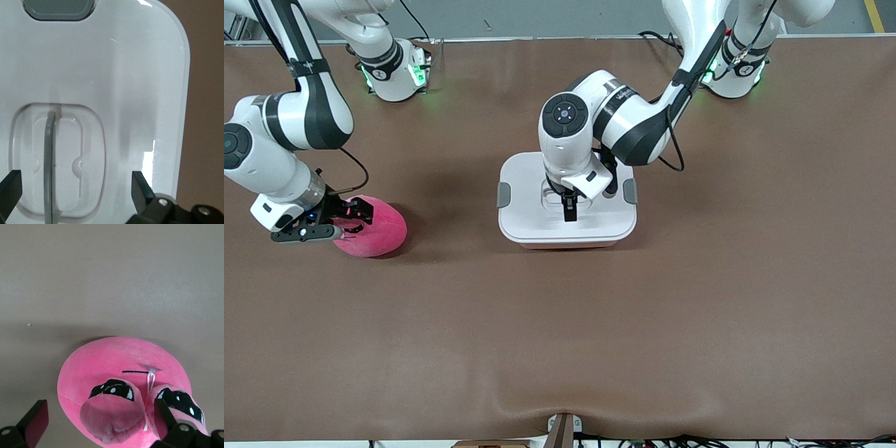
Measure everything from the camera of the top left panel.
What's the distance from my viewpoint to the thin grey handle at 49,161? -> 17.7 cm
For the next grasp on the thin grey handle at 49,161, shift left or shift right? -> Left
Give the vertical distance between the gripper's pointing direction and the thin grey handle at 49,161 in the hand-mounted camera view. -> Up 1.2 cm
